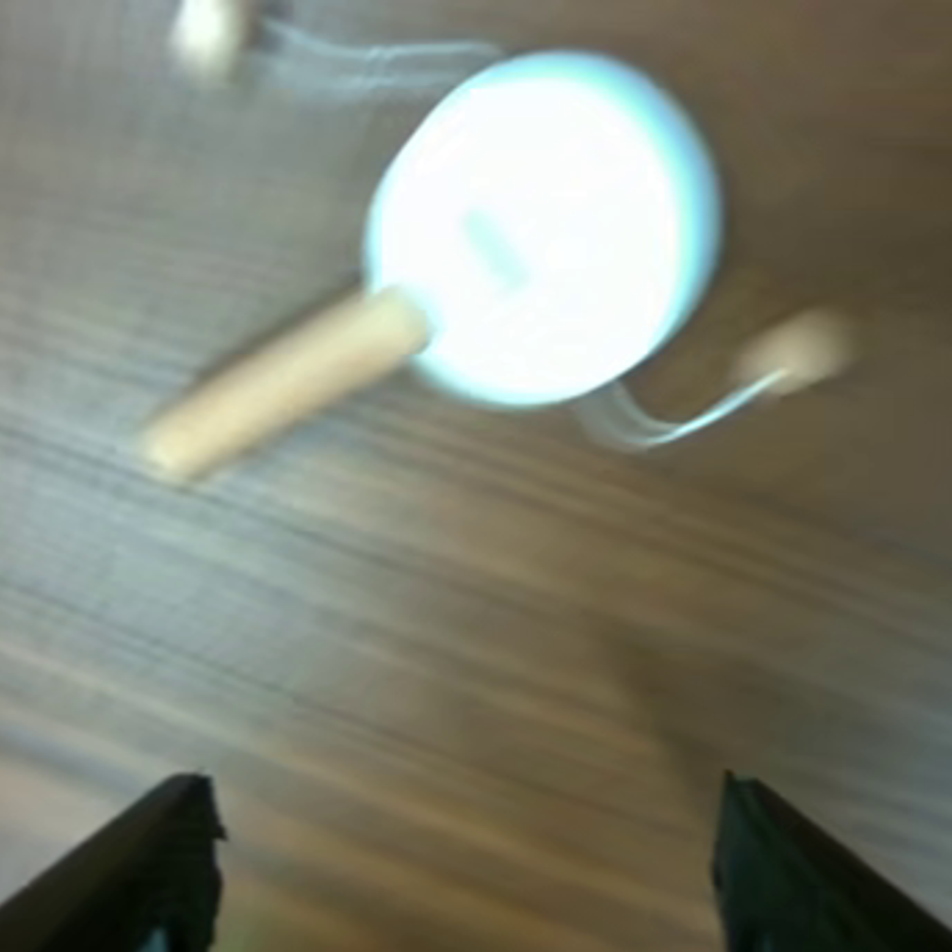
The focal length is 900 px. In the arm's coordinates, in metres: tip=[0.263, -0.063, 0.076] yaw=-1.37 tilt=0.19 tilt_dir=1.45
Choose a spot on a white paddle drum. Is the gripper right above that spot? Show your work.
White paddle drum: at (546, 211)
Where the gripper would land: (546, 509)
Gap right in the picture ~ -0.001 m
Gap up in the picture ~ 0.055 m
Picture right, in the arm's axes = (cos(yaw), sin(yaw)) = (cos(-1.37), sin(-1.37)) = (0.199, -0.980)
Picture up, in the arm's axes = (-sin(yaw), cos(yaw)) = (0.980, 0.199)
Move = gap right * picture right + gap up * picture up = -0.001 * (0.199, -0.980) + 0.055 * (0.980, 0.199) = (0.054, 0.012) m
Goal = tip + move = (0.263, -0.063) + (0.054, 0.012) = (0.317, -0.051) m
Distance to move = sqrt(0.054**2 + 0.012**2) = 0.055 m
Lined up (within 0.02 m)? 0.055 >= 0.02, so no
